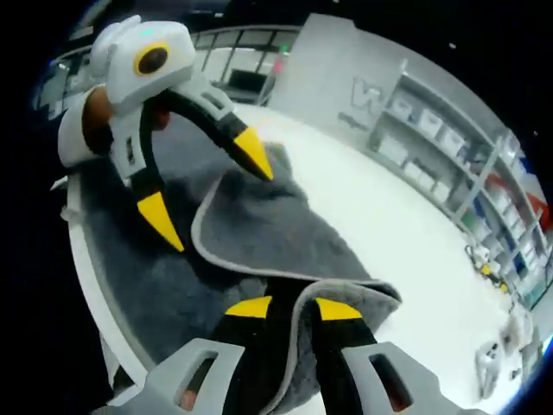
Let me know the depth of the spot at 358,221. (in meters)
0.29
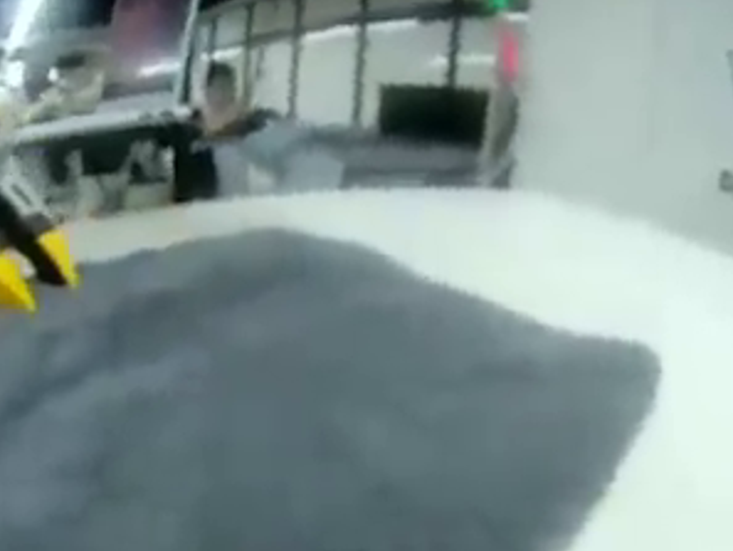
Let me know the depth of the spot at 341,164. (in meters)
2.28
